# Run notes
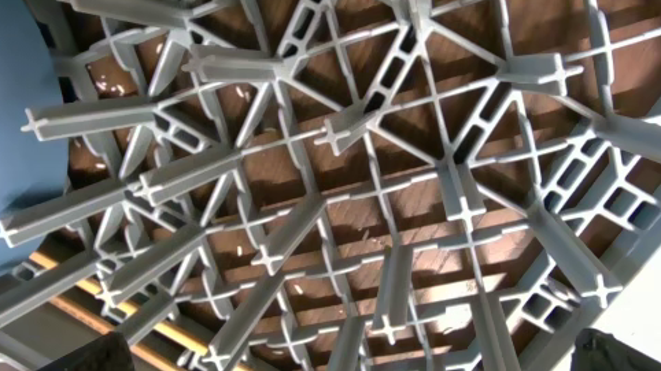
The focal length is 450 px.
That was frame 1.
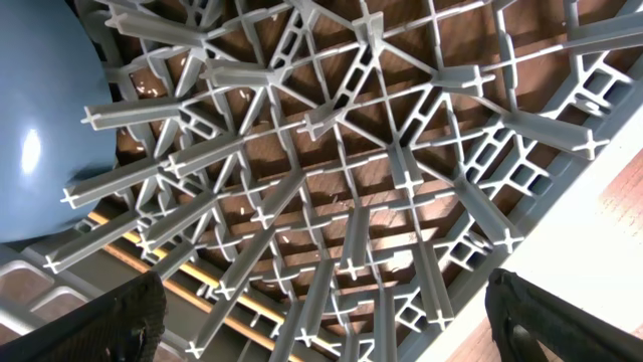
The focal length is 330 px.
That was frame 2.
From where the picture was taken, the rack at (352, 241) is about 0.214 m away.
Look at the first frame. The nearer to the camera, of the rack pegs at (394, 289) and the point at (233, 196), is the rack pegs at (394, 289).
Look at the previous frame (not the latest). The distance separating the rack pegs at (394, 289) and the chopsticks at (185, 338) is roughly 0.142 m.
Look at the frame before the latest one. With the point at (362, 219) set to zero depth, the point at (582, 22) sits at -0.042 m.
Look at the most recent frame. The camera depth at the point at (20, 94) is 0.172 m.
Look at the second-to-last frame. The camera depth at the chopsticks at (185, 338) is 0.274 m.
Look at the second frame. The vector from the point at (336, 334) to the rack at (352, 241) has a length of 0.121 m.
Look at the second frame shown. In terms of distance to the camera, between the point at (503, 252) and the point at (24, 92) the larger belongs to the point at (503, 252).
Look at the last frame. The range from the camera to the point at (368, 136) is 0.225 m.
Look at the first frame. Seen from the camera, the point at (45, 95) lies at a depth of 0.207 m.
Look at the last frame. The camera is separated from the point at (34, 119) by 0.177 m.
